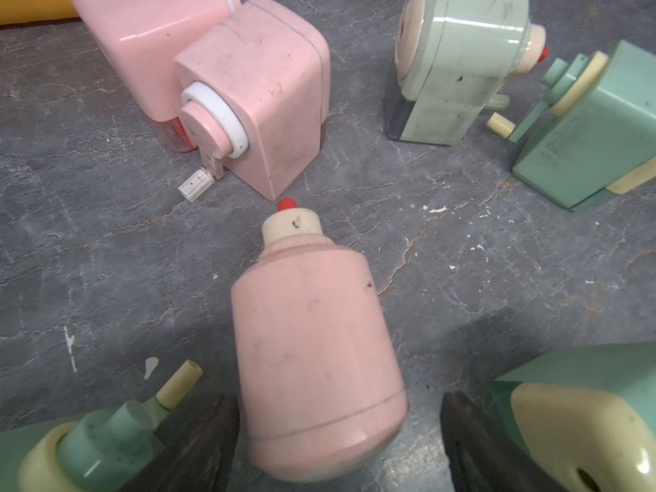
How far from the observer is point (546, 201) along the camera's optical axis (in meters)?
0.210

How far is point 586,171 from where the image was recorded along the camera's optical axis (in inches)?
6.93

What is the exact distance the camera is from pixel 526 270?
0.623 ft

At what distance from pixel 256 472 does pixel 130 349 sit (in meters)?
0.094

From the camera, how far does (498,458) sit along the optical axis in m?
0.064

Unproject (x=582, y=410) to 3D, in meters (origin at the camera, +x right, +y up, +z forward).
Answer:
(0.094, -0.057, 0.097)

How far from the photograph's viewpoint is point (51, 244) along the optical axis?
0.175m

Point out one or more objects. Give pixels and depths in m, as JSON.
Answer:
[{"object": "pink pencil sharpener", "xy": [313, 361], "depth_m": 0.080}]

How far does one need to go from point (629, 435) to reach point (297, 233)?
0.130 metres

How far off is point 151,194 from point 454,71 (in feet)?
0.676

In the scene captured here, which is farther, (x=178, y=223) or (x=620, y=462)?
(x=178, y=223)

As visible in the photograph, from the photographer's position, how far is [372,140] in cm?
21.9

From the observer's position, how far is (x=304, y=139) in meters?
0.169

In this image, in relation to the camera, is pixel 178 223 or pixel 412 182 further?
pixel 412 182

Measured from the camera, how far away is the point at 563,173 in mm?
187

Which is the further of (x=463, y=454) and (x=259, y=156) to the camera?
(x=259, y=156)

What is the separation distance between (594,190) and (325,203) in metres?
0.185

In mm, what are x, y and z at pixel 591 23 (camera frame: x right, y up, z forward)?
(291, 230, 293)
